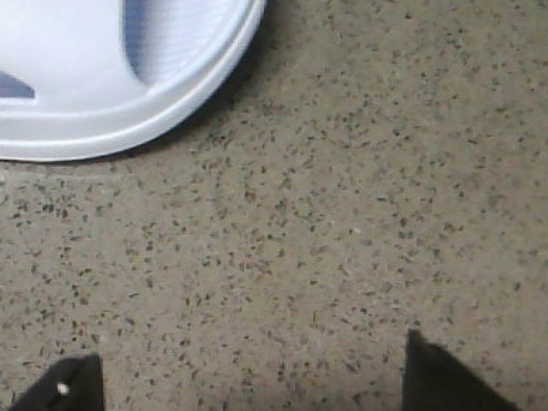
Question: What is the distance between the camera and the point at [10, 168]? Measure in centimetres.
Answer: Somewhere near 24.2 cm.

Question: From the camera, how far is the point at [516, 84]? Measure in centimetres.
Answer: Close to 26.5 cm.

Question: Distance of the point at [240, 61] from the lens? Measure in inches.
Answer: I'd estimate 10.5 in.

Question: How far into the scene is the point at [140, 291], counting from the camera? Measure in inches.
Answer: I'd say 8.8 in.

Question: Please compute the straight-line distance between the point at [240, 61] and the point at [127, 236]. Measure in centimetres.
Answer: Somewhere around 8.2 cm.

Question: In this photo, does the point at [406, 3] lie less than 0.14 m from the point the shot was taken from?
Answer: no

